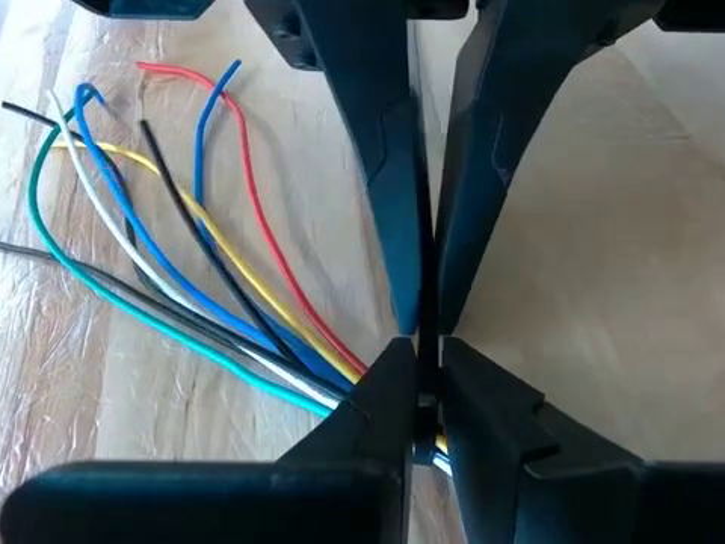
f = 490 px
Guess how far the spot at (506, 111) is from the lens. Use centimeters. 9.5 cm.
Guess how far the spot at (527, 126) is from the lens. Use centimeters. 9.6 cm.
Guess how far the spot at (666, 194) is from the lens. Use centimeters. 12.8 cm.
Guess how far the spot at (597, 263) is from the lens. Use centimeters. 12.3 cm.
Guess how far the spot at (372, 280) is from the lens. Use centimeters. 13.5 cm.
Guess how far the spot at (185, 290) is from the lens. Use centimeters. 14.9 cm.
